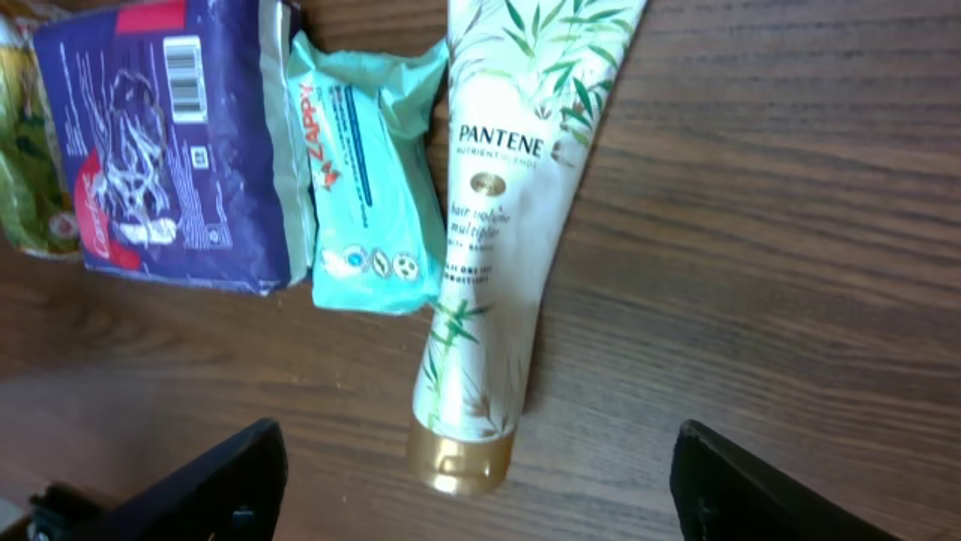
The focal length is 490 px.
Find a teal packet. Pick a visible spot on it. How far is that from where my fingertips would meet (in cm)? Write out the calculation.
Where the fingertips would meet: pixel (474, 447), depth: about 9.5 cm
Teal packet: pixel (362, 92), depth: about 19.4 cm
Ahead = object depth - fingertip depth = 19.4 - 9.5 = 9.9 cm
Right of the fingertips: about -4.5 cm
Down from the fingertips: about -10.5 cm
Straight-line distance = sqrt(ahead^2 + right^2 + down^2) = sqrt(9.9^2 + (-4.5)^2 + (-10.5)^2) = 15.1 cm
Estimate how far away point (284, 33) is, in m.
0.208
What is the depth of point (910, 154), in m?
0.165
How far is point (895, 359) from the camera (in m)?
0.182
